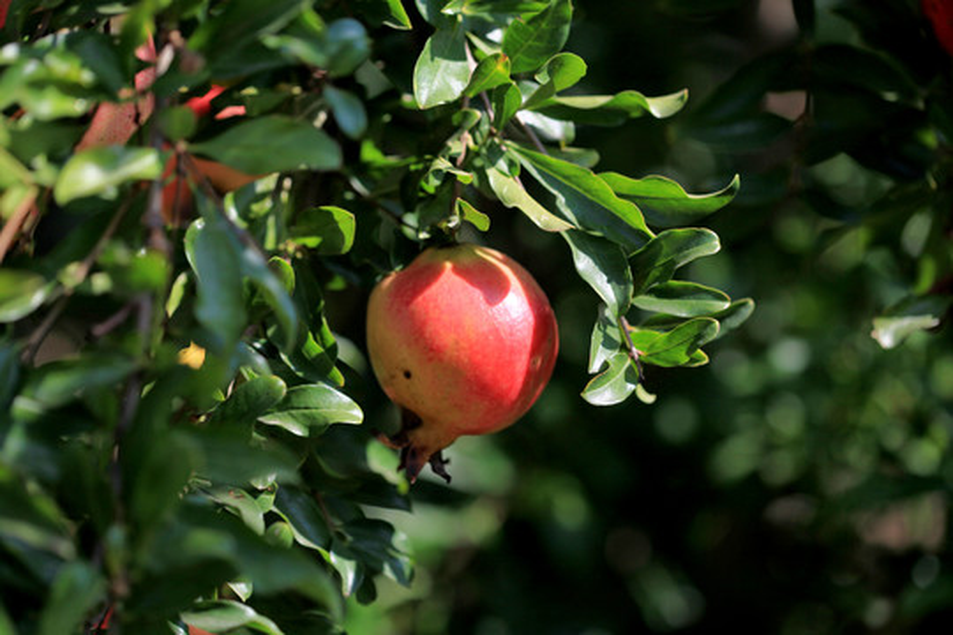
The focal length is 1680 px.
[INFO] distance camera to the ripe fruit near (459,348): 689mm
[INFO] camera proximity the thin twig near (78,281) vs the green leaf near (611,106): the thin twig
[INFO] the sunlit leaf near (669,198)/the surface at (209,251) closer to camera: the surface at (209,251)
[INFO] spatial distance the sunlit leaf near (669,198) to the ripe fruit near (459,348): 110mm
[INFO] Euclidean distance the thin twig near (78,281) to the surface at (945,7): 451mm
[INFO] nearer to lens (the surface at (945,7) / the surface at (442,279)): the surface at (442,279)
